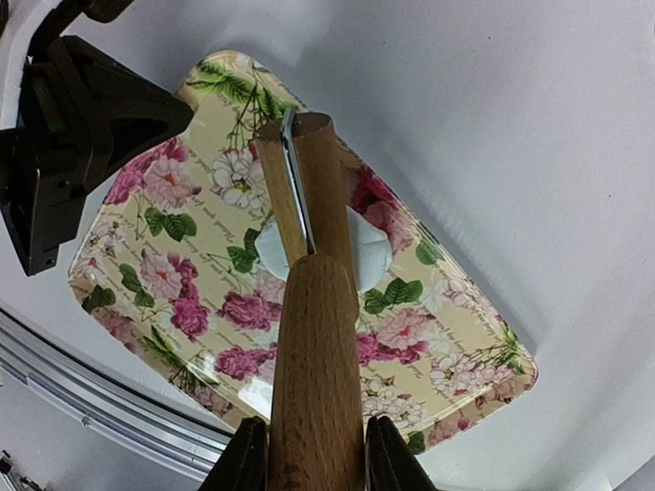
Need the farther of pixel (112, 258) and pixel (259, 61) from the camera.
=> Pixel (112, 258)
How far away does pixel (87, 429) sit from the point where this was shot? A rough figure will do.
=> 32cm
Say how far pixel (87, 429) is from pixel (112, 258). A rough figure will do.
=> 25cm
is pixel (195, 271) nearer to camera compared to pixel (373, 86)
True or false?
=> False
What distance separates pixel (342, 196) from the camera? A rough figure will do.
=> 14cm
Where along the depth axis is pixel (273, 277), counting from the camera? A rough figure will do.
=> 22cm
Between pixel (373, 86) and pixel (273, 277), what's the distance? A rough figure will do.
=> 12cm
